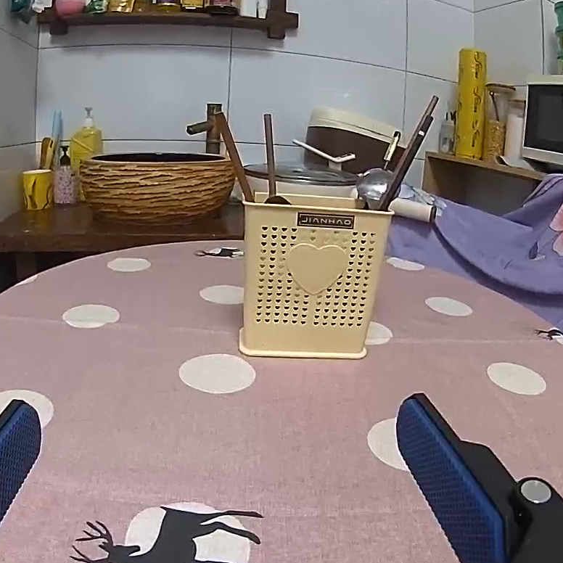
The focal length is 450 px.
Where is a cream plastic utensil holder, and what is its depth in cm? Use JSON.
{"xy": [315, 254], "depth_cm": 40.5}
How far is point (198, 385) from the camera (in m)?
0.389
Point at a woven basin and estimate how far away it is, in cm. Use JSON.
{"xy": [146, 185], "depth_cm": 91.2}
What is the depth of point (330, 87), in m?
1.297
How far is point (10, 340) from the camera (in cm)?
44.1
